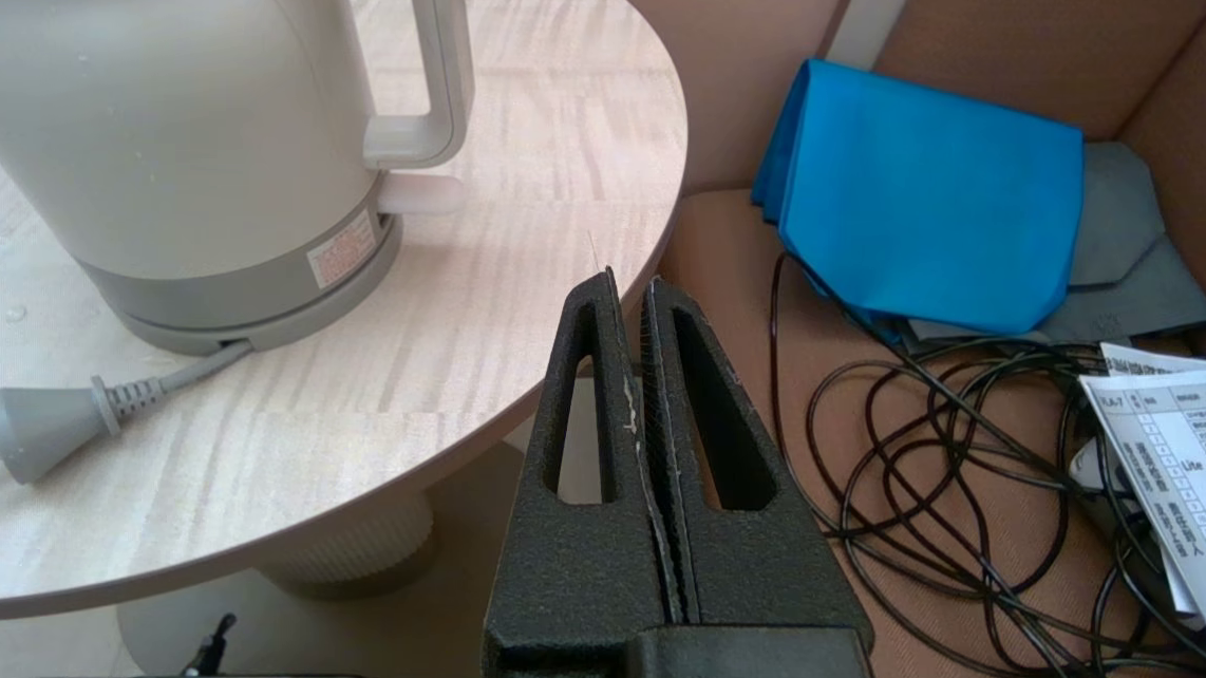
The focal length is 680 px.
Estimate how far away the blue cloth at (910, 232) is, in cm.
69.5
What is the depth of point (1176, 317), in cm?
67.5
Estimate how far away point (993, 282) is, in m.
0.65
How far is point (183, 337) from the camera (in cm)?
28.9
